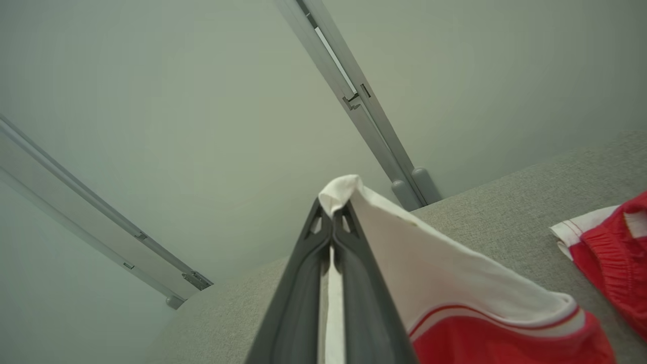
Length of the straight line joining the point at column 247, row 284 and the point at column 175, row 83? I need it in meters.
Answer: 0.471 m
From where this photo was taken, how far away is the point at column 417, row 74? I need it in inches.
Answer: 19.1 in
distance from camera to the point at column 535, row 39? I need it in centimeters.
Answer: 40.7 cm
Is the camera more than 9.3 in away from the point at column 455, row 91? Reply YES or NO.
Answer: YES
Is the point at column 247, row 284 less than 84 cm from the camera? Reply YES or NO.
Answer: YES
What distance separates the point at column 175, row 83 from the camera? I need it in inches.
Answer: 22.0 in
